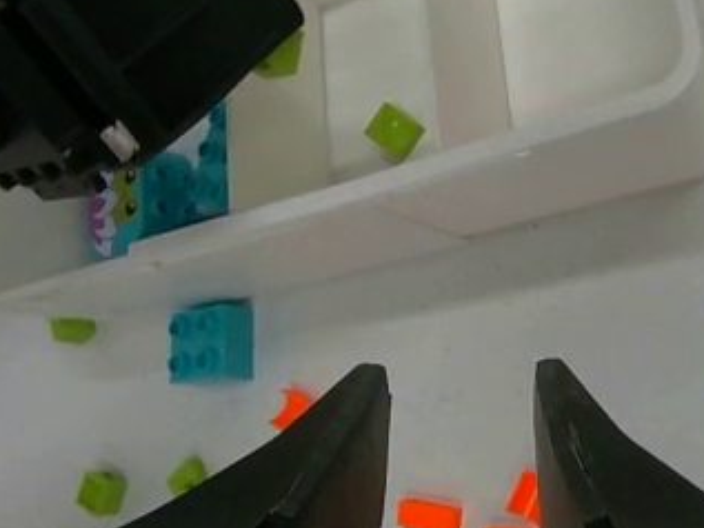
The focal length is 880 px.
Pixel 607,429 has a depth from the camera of 10.5 centimeters.
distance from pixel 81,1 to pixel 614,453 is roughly 20.6 centimeters
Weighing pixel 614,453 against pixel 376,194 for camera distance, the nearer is pixel 614,453.
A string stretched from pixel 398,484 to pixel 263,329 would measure 9.8 centimeters.
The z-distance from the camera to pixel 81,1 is 25.0 centimeters.
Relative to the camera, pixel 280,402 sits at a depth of 38.6 centimeters.
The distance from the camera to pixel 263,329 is 39.9 centimeters.
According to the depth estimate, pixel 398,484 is 34.4 centimeters from the camera.
